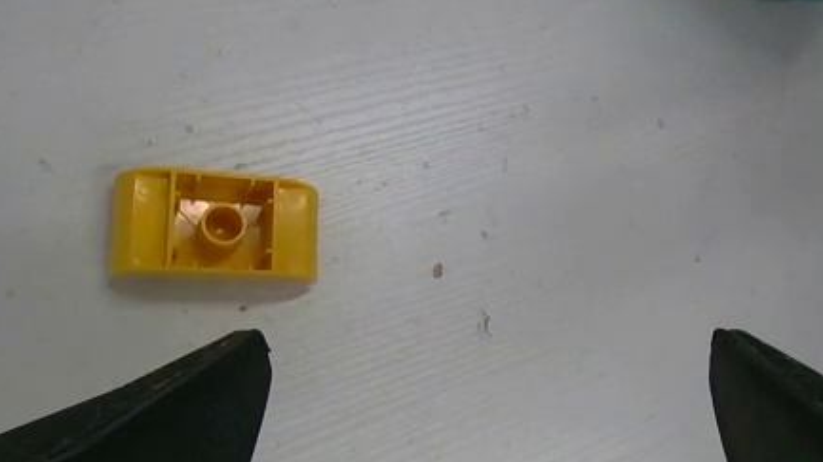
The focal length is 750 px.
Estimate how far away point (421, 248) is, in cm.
27.9
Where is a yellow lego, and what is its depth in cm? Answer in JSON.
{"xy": [179, 221], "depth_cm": 22.7}
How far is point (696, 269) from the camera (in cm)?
33.5
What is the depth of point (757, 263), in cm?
35.2
